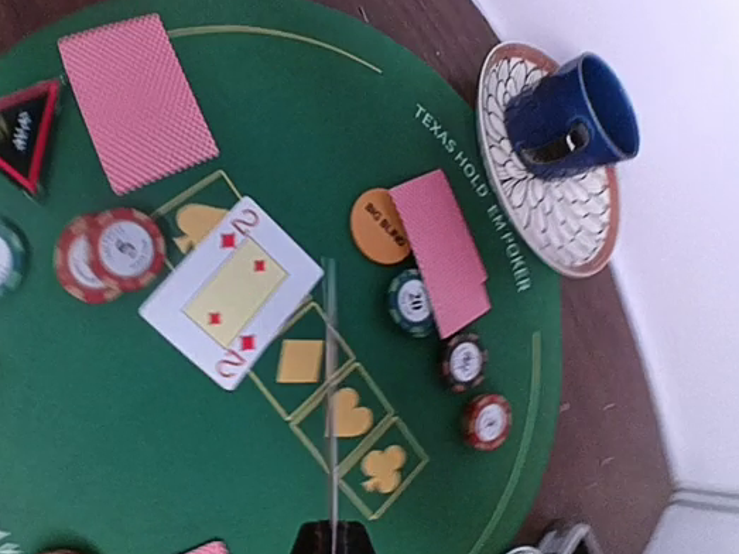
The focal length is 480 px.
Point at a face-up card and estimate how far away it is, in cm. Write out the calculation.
Location: (233, 293)
Opposite edges: (183, 352), (289, 236)
Size in pixels = sqrt((289 - 183)**2 + (352 - 236)**2) = 157 px
True size ~ 8.7 cm
Distance from the camera = focal length * true size / size in pixels = 480 * 8.7 / 157 = 26.6 cm
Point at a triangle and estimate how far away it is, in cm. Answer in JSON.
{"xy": [7, 129], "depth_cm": 19.3}
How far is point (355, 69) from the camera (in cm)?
30.6
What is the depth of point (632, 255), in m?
0.441
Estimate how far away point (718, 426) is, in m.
0.445
